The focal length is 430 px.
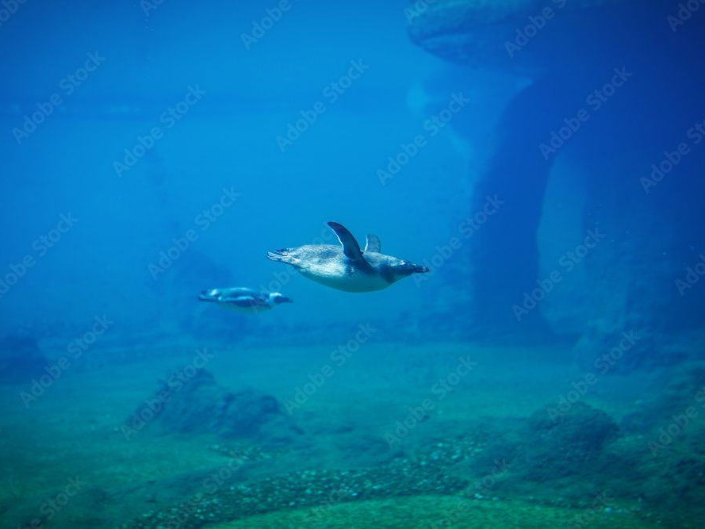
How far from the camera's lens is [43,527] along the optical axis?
15.1 ft

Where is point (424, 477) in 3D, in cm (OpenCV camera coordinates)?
(99, 290, 581)

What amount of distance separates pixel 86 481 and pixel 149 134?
47.7 meters

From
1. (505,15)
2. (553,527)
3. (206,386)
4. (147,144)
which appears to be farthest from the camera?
(147,144)

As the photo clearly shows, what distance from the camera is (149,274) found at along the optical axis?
3767 cm

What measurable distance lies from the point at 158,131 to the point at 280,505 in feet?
158

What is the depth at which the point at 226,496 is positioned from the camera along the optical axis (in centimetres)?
531

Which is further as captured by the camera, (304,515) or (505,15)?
(505,15)

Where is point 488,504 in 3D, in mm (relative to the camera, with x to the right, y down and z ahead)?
(1560, 2758, 4867)

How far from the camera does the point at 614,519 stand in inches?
168

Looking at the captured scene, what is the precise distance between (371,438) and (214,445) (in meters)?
2.94

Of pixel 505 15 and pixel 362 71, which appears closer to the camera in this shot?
pixel 505 15

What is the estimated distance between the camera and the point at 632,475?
5043 millimetres

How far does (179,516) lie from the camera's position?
474cm

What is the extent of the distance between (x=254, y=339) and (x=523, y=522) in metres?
20.2

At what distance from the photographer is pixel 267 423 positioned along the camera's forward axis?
8.66 m

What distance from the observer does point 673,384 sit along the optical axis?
8825 mm

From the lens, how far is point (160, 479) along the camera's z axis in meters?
6.12

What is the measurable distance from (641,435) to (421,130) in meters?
55.6

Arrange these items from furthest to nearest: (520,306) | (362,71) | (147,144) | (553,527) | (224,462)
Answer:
(147,144) → (362,71) → (520,306) → (224,462) → (553,527)

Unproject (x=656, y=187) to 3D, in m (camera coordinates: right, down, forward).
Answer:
(11.27, -2.85, 15.49)

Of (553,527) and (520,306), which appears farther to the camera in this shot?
(520,306)

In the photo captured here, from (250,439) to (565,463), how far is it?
18.3ft
